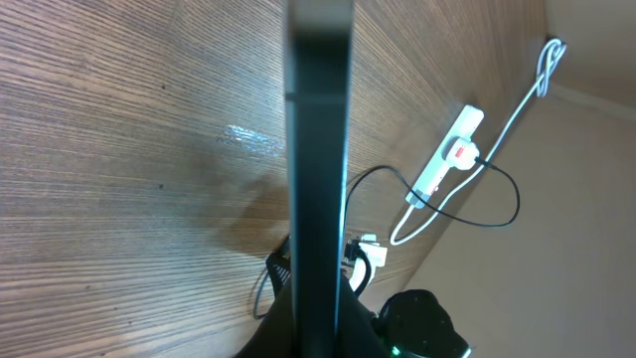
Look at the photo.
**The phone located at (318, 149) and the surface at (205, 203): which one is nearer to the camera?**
phone located at (318, 149)

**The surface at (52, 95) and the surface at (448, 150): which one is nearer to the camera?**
surface at (52, 95)

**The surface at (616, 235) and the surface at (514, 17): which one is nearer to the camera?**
surface at (514, 17)

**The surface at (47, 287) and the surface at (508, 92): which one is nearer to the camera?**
surface at (47, 287)

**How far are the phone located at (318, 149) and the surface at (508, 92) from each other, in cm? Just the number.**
77.8

